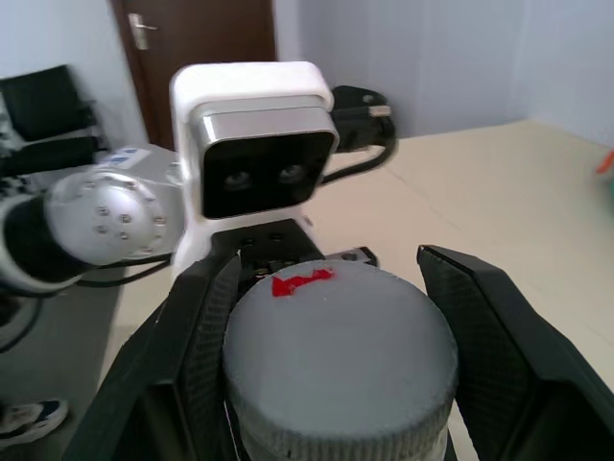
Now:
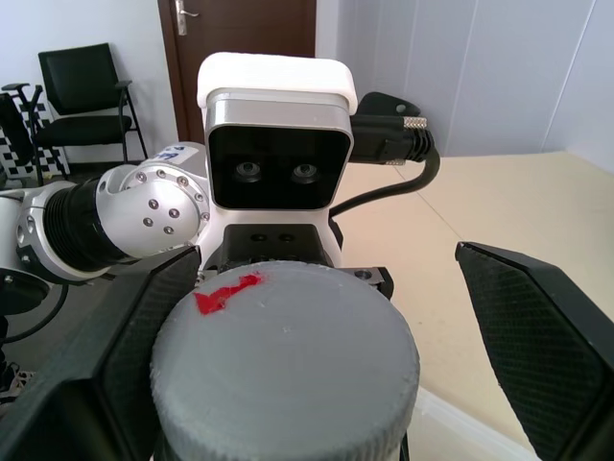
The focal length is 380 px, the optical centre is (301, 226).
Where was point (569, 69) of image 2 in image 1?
[522, 39]
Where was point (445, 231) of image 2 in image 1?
[419, 207]
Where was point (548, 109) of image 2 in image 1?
[507, 80]
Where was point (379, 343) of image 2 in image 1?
moved
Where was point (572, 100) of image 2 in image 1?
[529, 69]
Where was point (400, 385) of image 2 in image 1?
moved
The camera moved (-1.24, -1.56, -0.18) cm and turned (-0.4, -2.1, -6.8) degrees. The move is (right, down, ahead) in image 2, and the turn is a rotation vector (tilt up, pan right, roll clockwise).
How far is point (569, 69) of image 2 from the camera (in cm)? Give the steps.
Match in image 1: (522, 39)
Lens distortion: small
Corrected for the turn = (522, 39) rotated by (0.4, 2.1, 6.8) degrees = (563, 60)
Parallax in y = 60 - 69 = -9 px, too small to triangulate
Estimated depth ~ 76.6 cm
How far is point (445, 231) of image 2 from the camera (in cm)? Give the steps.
Match in image 1: (419, 207)
Lens distortion: small
Corrected for the turn = (419, 207) rotated by (0.4, 2.1, 6.8) degrees = (436, 219)
Parallax in y = 219 - 231 = -12 px
Pixels from centre = 219 - 226 = -7 px
Depth = (focal length * move down - pixels from centre * move ahead) / parallax = (380 * (-1.56) - (-7) * (-0.18)) / (-12) = (-592.8 - 1.26) / (-12) = -594.06 / (-12) = 49.5 cm
